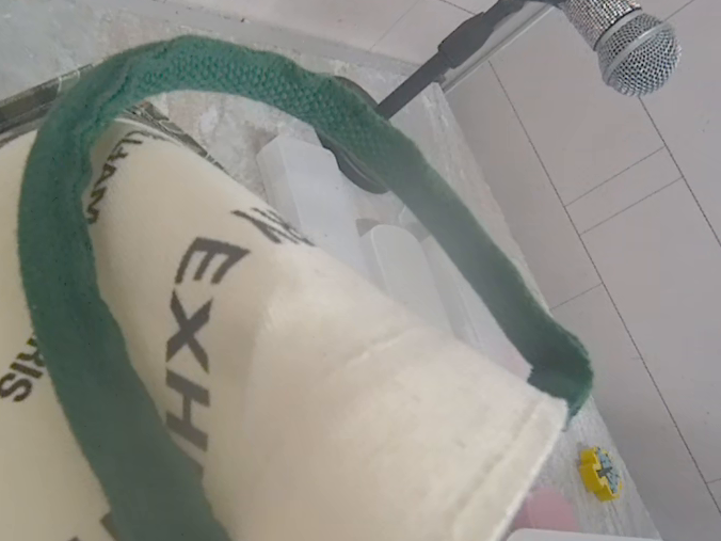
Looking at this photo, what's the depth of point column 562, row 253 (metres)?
0.898
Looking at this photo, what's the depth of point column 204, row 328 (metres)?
0.123
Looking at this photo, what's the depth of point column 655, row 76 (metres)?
0.530
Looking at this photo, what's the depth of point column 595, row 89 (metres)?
0.866
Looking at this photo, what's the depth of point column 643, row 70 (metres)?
0.526
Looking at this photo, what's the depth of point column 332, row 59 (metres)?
0.725
